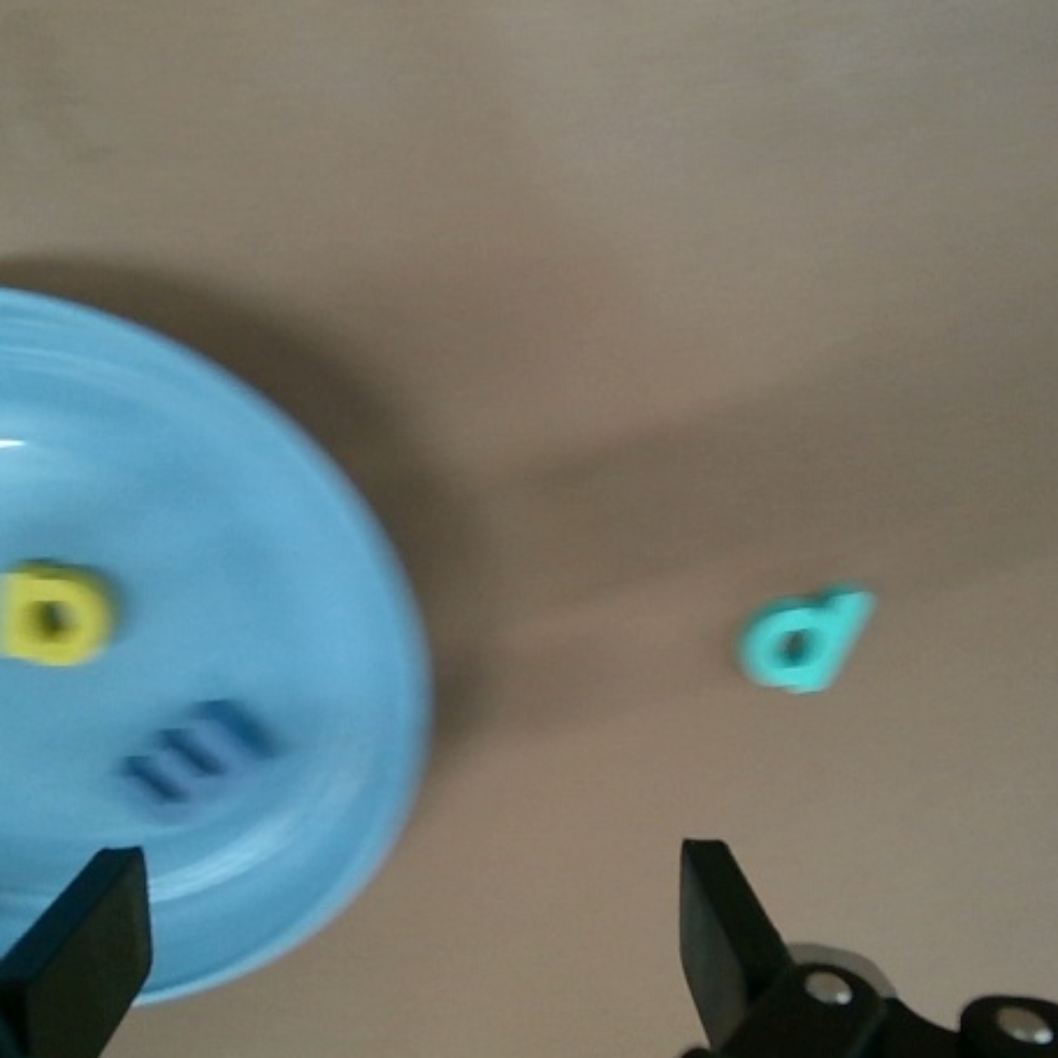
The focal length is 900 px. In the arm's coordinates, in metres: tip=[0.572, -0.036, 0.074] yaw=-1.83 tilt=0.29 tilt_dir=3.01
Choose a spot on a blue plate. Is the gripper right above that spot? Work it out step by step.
Blue plate: at (332, 537)
Spot straight below the gripper: (423, 688)
Offset right in the image ~ -0.020 m
Offset up in the image ~ 0.036 m
Image right, in the arm's axes = (cos(yaw), sin(yaw)) = (cos(-1.83), sin(-1.83)) = (-0.256, -0.967)
Image up, in the arm's axes = (-sin(yaw), cos(yaw)) = (0.967, -0.256)
Move = offset right * image right + offset up * image up = -0.020 * (-0.256, -0.967) + 0.036 * (0.967, -0.256) = (0.040, 0.010) m
Goal = tip + move = (0.572, -0.036) + (0.040, 0.010) = (0.612, -0.026) m
Length of the move = sqrt(0.040**2 + 0.010**2) = 0.041 m
Lined up (within 0.02 m)? 0.041 >= 0.02, so no
